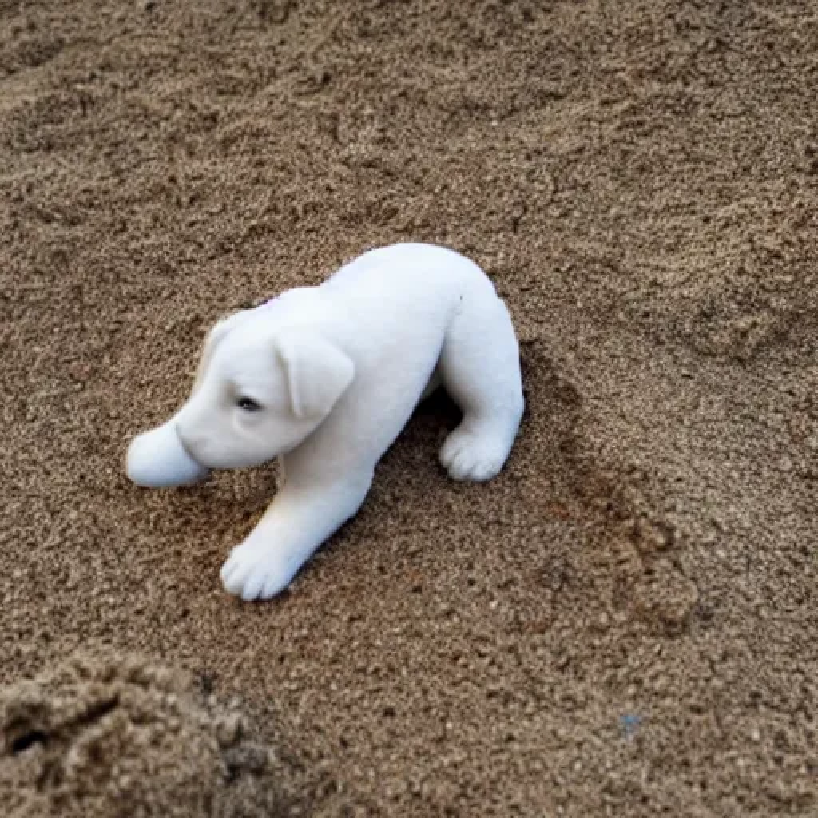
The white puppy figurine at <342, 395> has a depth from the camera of 32.4 cm.
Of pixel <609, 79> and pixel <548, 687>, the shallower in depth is pixel <548, 687>.
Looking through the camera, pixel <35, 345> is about 38.4 cm away.
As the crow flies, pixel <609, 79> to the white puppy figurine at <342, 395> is 14.4 cm.
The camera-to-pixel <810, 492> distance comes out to 35.4 cm.
